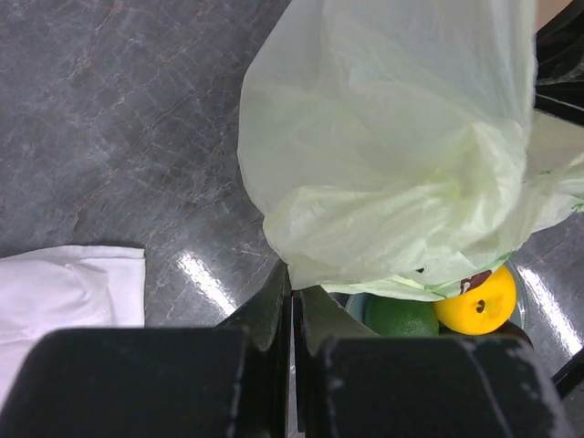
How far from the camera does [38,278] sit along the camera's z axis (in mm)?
285

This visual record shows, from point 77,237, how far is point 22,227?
0.04 metres

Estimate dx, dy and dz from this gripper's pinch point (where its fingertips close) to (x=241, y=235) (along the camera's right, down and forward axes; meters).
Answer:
(-0.052, -0.004, 0.192)

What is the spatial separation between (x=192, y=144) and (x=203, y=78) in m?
0.06

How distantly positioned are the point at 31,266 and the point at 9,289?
2.2cm

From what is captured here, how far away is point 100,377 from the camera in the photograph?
31 millimetres

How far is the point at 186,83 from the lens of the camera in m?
0.32

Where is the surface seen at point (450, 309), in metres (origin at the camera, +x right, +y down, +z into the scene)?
(0.138, 0.081, 0.320)

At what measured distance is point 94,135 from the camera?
0.31 meters

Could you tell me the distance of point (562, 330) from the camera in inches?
17.10

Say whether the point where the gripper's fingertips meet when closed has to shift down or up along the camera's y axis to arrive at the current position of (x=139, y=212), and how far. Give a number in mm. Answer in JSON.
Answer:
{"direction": "up", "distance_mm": 26}

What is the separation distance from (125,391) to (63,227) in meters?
0.34

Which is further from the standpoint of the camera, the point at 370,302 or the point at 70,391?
the point at 370,302

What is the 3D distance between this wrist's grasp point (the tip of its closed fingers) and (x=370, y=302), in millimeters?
211

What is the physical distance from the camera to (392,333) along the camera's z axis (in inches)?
12.43

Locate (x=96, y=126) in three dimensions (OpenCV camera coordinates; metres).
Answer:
(-0.173, -0.081, 0.305)

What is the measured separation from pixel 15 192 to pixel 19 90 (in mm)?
84

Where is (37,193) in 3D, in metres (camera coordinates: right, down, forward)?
(-0.222, -0.023, 0.303)

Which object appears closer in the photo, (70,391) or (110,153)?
(70,391)

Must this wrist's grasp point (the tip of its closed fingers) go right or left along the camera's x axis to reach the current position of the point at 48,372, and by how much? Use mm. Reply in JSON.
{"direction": "left", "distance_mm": 20}

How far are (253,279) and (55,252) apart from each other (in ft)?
0.57

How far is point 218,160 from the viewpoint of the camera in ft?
1.08

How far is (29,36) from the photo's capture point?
0.943 ft

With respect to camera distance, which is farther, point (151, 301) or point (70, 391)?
point (151, 301)

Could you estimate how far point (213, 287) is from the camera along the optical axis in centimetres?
34.2
